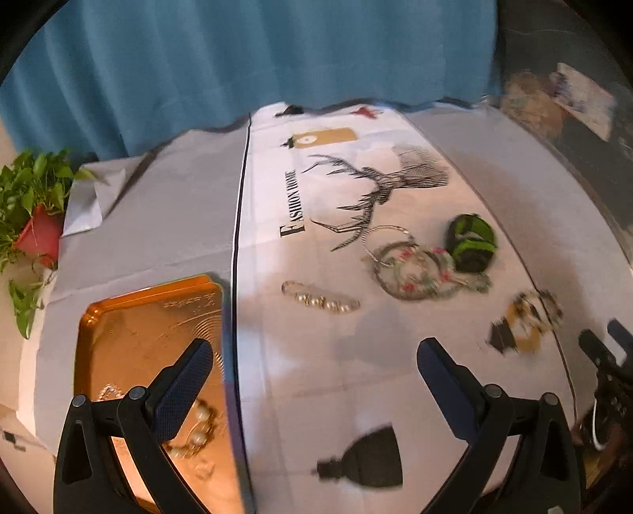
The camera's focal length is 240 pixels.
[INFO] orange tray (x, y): column 135, row 328
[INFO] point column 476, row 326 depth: 17.8 centimetres
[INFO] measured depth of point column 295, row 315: 21.1 centimetres
